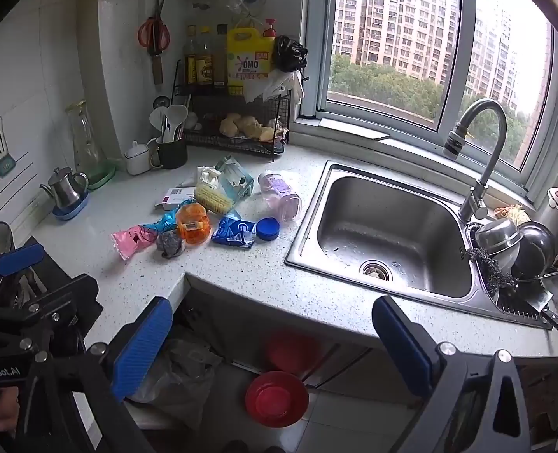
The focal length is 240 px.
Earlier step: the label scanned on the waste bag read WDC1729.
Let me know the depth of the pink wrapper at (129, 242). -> 14.5 inches.
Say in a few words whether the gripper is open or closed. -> Open
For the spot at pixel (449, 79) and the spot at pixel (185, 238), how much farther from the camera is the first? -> 4.6 inches.
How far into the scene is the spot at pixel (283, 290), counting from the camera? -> 14.6 inches.
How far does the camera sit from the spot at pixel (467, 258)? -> 17.6 inches.
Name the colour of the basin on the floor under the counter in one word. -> Red
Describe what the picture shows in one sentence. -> A kitchen counter with a pile of wrappers and empty containers sits beside a metal sink under a window, with robot grippers at the lower edges of the view.
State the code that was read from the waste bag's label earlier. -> The waste bag's label read WDC1729.
